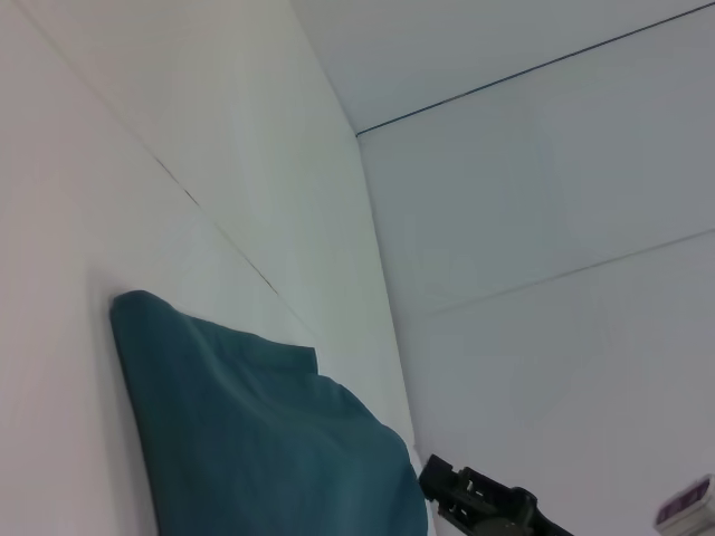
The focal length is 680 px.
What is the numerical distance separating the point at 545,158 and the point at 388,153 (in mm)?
260

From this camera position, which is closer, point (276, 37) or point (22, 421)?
point (22, 421)

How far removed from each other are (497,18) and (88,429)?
3.149 feet

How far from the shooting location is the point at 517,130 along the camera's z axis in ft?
3.624

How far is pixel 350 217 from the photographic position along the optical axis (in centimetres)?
93.3

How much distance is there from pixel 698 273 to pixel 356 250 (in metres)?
0.455

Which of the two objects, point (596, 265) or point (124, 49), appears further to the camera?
point (596, 265)

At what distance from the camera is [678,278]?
0.918 meters

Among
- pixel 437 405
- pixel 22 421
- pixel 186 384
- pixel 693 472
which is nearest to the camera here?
pixel 22 421

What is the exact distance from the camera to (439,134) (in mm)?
1147

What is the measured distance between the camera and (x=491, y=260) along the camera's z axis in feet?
3.308

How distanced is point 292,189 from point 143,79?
0.271m

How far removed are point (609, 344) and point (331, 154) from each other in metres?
0.448

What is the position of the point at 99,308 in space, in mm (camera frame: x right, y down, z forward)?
(-108, 16, 296)

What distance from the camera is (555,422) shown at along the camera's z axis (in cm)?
86.5

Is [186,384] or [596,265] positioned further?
[596,265]

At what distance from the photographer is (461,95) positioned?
45.72 inches

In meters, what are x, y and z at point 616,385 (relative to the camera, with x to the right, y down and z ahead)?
(0.337, 0.144, 0.869)

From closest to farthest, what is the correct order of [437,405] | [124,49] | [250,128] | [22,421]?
[22,421] → [124,49] → [250,128] → [437,405]

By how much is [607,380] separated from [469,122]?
1.599ft

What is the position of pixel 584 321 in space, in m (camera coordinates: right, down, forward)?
(0.317, 0.066, 0.923)

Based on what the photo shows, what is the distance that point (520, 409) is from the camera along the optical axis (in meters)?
0.885

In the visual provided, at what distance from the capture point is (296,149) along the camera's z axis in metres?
0.746
